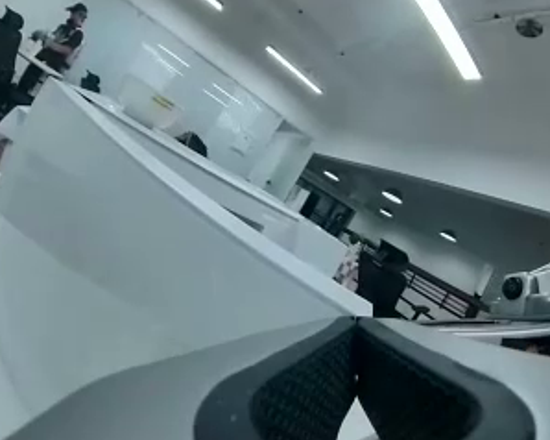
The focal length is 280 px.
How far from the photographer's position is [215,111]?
516.7 cm

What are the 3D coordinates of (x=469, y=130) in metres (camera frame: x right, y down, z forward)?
(2.565, -1.184, 2.986)

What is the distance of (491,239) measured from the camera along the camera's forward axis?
14.191ft

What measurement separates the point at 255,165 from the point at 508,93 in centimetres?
469.4

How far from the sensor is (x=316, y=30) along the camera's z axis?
170.15 inches

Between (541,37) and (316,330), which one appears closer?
(316,330)

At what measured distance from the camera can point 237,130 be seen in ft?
17.711

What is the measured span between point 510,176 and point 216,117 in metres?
4.950

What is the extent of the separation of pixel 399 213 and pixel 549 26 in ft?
14.792

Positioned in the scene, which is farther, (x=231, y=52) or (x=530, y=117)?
(x=231, y=52)

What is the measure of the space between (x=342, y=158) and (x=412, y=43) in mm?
2503

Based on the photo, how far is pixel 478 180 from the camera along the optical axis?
9.117 feet

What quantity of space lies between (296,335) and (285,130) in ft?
19.565

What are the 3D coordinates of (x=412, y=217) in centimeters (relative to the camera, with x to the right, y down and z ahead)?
(284.6, -1.1, 535.3)

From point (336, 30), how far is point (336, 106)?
1886 mm

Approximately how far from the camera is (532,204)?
2.178m

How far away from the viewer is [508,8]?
1585 mm

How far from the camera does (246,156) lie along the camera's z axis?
5629 millimetres

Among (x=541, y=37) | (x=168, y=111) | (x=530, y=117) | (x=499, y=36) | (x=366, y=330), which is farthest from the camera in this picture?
(x=530, y=117)

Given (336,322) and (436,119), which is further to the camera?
(436,119)

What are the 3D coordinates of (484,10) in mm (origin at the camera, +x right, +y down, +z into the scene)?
(2021, -2155, 1815)

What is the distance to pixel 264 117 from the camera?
5.499 metres

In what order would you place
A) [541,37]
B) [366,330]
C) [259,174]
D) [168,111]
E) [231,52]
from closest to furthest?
[366,330]
[168,111]
[541,37]
[231,52]
[259,174]
